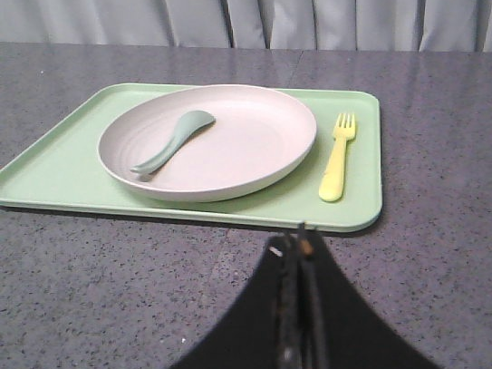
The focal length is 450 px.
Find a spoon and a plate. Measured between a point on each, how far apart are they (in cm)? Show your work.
Spoon: at (192, 121), depth ≈ 51.9 cm
Plate: at (260, 136), depth ≈ 51.9 cm
Offset in the image plane ≈ 8.1 cm
Depth offset = 51.9 − 51.9 = 0.0 cm
Distance = √(offset in the image plane² + depth offset²) = √(8.1² + 0.0²) = 8.1 cm
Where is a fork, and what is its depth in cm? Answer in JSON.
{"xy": [331, 188], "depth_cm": 41.6}
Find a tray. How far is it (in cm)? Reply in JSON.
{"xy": [59, 174], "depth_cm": 46.6}
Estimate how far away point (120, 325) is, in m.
0.307
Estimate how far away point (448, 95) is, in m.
0.596
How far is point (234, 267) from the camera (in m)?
0.347
